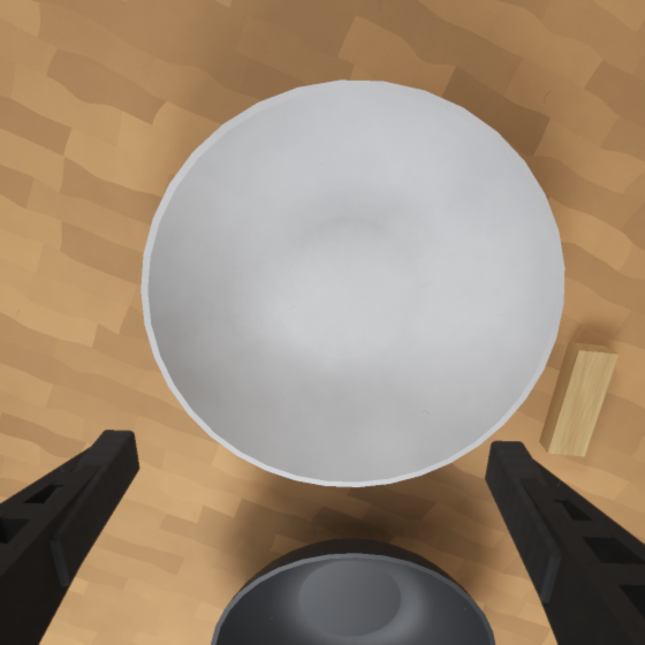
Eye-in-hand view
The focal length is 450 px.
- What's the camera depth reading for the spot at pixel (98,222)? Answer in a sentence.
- It's roughly 234mm from the lens.
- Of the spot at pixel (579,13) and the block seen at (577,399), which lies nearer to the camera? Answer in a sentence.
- Pretty sure it's the spot at pixel (579,13).
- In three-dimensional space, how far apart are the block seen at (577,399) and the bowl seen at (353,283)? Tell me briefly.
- ~139mm
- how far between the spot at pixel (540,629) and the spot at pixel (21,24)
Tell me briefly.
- roughly 472mm
